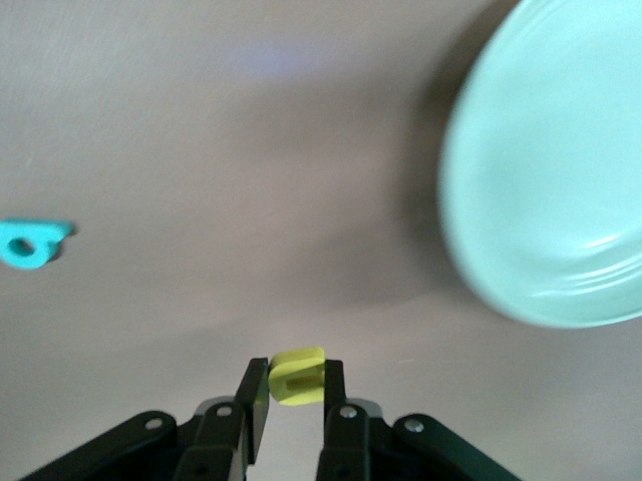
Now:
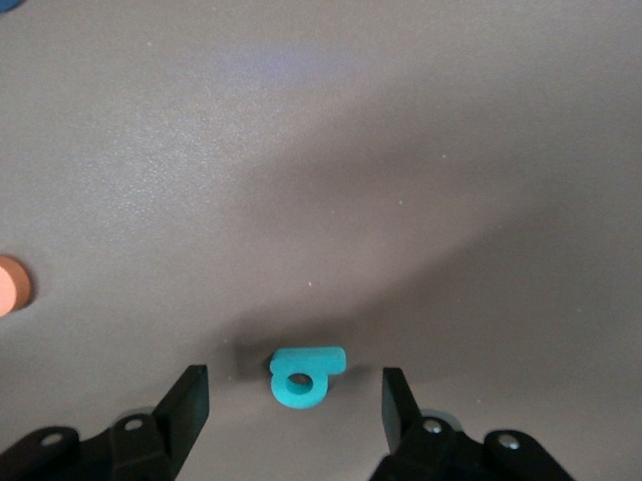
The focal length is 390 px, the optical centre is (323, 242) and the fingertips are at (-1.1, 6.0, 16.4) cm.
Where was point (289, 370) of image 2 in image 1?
[10, 234]
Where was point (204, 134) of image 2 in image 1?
out of view
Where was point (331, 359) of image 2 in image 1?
[51, 229]
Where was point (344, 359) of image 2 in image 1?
[64, 231]
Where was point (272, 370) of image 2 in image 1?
out of view
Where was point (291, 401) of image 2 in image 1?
[15, 261]
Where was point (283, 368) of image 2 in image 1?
[6, 232]
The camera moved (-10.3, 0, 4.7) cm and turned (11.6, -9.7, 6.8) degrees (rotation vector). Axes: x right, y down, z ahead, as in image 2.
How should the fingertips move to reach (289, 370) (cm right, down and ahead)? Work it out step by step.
Match in image 1: (10, 234)
Lens distortion: small
Without the rotation = (10, 234) rotated by (-11.6, 9.7, -6.8) degrees = (106, 341)
Disparity in x = 106 - 289 = -183 px
Pixels from centre = 106 - 323 = -217 px
Depth = (focal length · move right - pixels from centre · move ahead) / disparity = (390 · (-10.3) - (-217) · 4.7) / (-183) = (-4017 - (-1019.9)) / (-183) = -2997.1 / (-183) = 16.4 cm
Right of the camera = (x - centre x) · depth / focal length = (289 - 323) · 16.4 / 390 = -1.4 cm
Down from the camera = (y - centre y) · depth / focal length = (370 - 242) · 16.4 / 390 = 5.4 cm
From the fingertips = (right, down, depth) - fingertips = (-1.4, 5.4, 16.4) - (-1.1, 6.0, 16.4) = (-0.3, -0.6, 0.0) cm
Is that point where the fingertips would close? yes
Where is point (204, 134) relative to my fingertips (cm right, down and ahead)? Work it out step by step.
Match in image 1: out of view, so can't triangulate
Estimated depth ≈ 15.1 cm
Right of the camera = (x - centre x) · depth / focal length = (204 - 323) · 15.1 / 390 = -4.6 cm
Down from the camera = (y - centre y) · depth / focal length = (134 - 242) · 15.1 / 390 = -4.2 cm
From the fingertips = (right, down, depth) - fingertips = (-4.6, -4.2, 15.1) - (-1.1, 6.0, 16.4) = (-3.5, -10.2, -1.3) cm
Is that point where the fingertips would close? no
